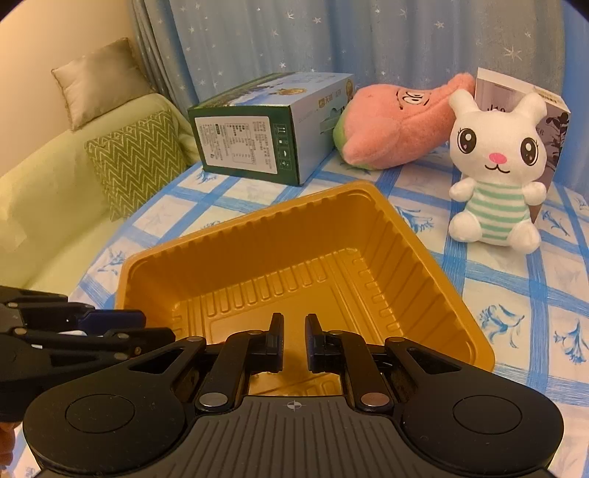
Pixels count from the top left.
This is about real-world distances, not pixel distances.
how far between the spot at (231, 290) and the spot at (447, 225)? 27.2 centimetres.
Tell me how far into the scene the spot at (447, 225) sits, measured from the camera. 31.1 centimetres.
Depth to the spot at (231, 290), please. 28.6 centimetres.
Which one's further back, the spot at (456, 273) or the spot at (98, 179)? The spot at (98, 179).
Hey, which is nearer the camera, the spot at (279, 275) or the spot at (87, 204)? The spot at (279, 275).
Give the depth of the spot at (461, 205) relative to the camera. 33.5 centimetres.
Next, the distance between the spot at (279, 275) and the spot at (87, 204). 112.0 centimetres.
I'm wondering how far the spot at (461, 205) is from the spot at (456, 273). 13.3 centimetres.
